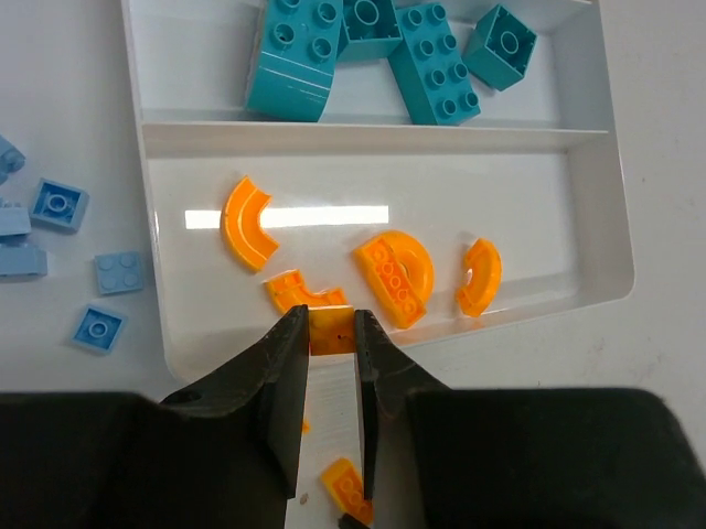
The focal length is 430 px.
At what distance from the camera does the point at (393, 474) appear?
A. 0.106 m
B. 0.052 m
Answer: B. 0.052 m
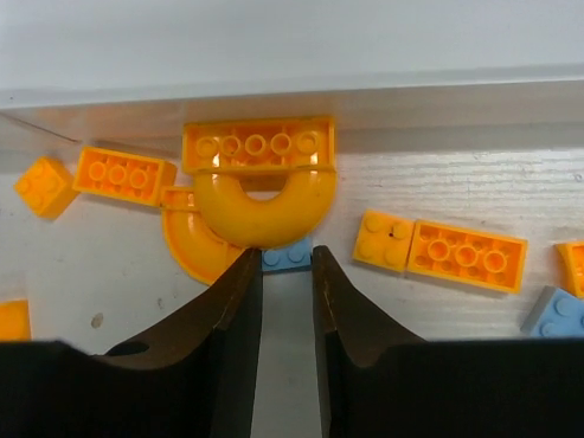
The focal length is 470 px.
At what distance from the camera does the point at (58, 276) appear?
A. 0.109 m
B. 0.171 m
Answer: B. 0.171 m
